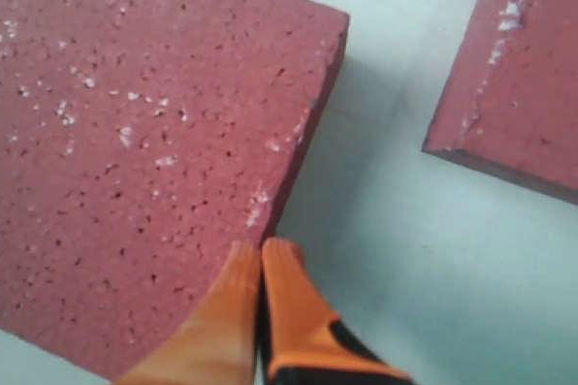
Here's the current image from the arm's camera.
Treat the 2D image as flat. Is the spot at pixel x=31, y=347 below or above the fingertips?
The spot at pixel x=31, y=347 appears below the fingertips in the 2D image.
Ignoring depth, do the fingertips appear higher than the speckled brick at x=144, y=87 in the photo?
No.
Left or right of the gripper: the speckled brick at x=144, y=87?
Hmm, left.
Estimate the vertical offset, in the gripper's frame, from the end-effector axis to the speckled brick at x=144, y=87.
Go 41 mm up.
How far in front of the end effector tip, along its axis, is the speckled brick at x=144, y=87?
It's 31 mm.
